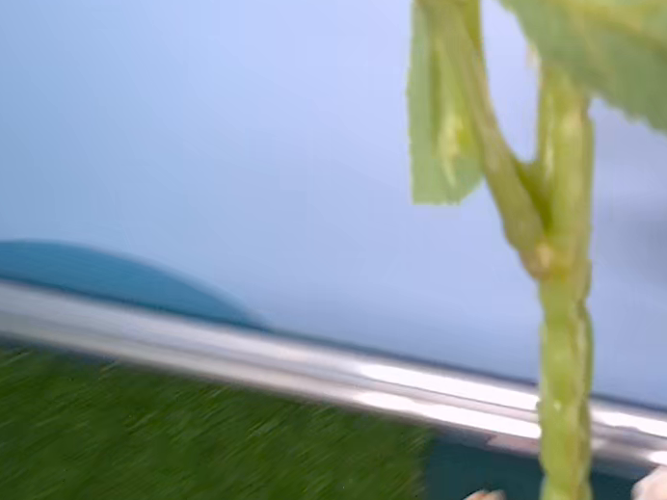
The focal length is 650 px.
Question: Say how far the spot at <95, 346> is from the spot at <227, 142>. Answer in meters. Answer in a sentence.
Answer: They're about 0.234 metres apart.

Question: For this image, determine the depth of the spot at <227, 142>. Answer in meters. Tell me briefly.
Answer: Estimated at 0.526 metres.

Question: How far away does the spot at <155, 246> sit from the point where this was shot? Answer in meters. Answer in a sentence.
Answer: The camera is 0.611 metres from the spot at <155, 246>.

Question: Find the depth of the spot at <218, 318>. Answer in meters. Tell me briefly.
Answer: 0.625 metres.

